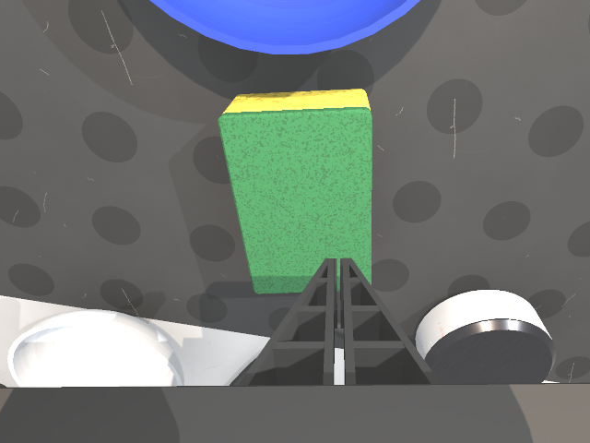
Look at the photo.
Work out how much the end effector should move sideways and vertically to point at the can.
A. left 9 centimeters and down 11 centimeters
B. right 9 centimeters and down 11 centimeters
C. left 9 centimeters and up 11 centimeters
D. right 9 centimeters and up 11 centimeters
B
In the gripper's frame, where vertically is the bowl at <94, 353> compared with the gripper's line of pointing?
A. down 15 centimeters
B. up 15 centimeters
A
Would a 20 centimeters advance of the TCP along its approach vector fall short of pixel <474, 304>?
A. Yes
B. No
B
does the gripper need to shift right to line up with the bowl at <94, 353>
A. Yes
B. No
B
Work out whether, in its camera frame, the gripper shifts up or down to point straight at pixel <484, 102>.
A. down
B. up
B
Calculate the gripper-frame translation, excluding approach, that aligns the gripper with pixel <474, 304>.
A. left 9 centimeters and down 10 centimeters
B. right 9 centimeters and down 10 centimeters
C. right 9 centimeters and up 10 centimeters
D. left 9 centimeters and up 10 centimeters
B
